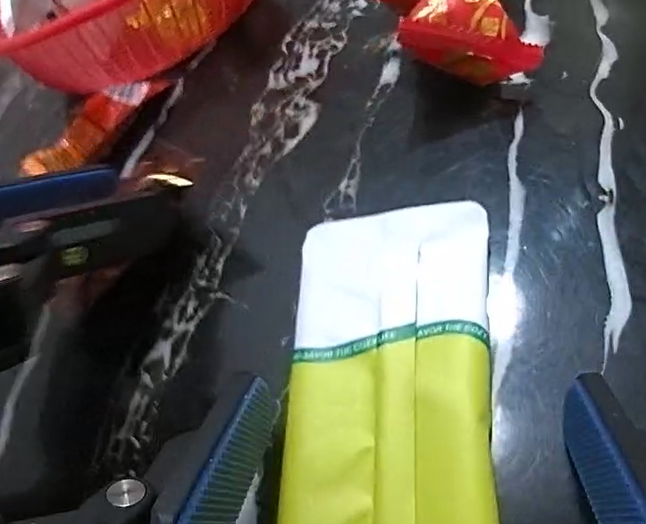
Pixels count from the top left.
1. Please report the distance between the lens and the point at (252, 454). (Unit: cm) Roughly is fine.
11 cm
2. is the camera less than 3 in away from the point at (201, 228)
no
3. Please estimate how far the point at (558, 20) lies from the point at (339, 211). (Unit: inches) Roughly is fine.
5 in
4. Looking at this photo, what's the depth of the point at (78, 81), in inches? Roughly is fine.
9 in
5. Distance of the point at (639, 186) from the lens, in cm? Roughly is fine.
14 cm
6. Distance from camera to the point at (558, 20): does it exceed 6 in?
yes
